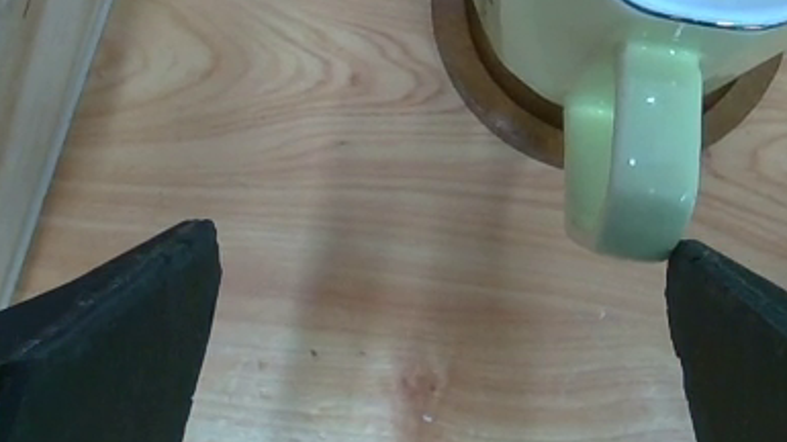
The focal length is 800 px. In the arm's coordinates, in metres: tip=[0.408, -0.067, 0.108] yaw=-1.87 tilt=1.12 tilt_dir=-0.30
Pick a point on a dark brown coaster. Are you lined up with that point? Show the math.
Dark brown coaster: at (510, 109)
Where the gripper would land if it went straight down: (441, 288)
Gap right in the picture ≈ 0.019 m
Gap up in the picture ≈ 0.053 m
Picture right, in the arm's axes = (cos(yaw), sin(yaw)) = (cos(-1.87), sin(-1.87)) = (-0.295, -0.956)
Picture up, in the arm's axes = (-sin(yaw), cos(yaw)) = (0.956, -0.295)
Move = gap right * picture right + gap up * picture up = 0.019 * (-0.295, -0.956) + 0.053 * (0.956, -0.295) = (0.045, -0.034) m
Target = tip + move = (0.408, -0.067) + (0.045, -0.034) = (0.453, -0.101) m
Length of the move = sqrt(0.045^2 + (-0.034)^2) = 0.056 m
Lined up (within 0.02 m)? 0.056 >= 0.02, so no
